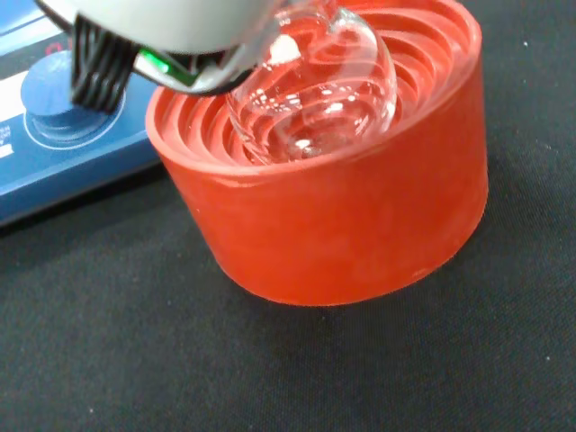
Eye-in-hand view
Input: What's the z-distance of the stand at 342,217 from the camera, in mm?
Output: 131 millimeters.
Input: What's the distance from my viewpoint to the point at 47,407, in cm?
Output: 15.6 centimeters.
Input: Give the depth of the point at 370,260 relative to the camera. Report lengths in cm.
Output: 14.2 centimeters.
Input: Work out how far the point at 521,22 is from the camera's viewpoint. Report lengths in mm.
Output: 240 millimeters.
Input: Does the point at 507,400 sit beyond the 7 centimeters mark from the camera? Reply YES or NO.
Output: YES.
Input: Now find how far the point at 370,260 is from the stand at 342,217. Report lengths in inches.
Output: 0.7 inches.
